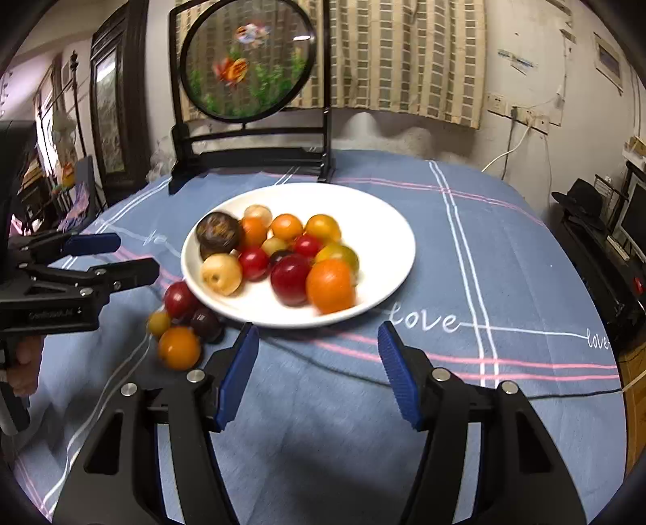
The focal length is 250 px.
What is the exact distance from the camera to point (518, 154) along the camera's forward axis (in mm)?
745

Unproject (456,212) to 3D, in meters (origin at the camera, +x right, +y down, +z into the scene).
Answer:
(0.210, -0.079, 0.335)

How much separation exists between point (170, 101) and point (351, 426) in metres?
1.66

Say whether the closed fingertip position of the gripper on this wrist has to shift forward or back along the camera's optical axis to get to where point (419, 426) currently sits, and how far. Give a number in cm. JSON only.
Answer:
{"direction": "back", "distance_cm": 6.9}

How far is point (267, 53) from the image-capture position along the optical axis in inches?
12.78

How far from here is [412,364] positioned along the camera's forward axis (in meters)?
0.08

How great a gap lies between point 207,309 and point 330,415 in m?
0.13

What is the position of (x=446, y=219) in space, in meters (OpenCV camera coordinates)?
(0.184, -0.063, 0.322)

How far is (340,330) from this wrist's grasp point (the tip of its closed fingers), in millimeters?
75

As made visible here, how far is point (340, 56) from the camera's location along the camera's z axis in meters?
0.69

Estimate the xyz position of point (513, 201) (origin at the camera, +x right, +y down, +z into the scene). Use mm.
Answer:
(392, -126, 376)

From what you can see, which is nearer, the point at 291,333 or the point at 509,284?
the point at 291,333

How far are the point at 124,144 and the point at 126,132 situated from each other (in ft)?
0.28

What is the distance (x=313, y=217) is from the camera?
273 mm

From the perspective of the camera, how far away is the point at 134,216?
0.38 m

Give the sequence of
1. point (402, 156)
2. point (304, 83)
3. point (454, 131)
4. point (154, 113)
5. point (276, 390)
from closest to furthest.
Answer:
point (276, 390) < point (304, 83) < point (402, 156) < point (454, 131) < point (154, 113)

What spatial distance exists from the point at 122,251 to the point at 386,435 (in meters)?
0.41

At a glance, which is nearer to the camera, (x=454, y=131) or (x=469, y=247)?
(x=469, y=247)

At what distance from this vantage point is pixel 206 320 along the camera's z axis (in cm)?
18.3

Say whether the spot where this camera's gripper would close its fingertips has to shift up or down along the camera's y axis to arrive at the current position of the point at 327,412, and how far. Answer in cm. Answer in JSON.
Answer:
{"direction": "down", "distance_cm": 6.5}

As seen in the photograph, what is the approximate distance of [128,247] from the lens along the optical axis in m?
0.30

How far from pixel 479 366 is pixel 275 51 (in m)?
0.54

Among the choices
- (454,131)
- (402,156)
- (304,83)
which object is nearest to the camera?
(304,83)

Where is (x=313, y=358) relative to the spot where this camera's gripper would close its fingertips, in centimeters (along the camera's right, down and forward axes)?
(-0.6, 3.6, 5.2)

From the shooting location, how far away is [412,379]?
0.242 feet

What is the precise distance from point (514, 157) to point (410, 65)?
1.936 feet

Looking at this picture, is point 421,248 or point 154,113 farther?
point 154,113
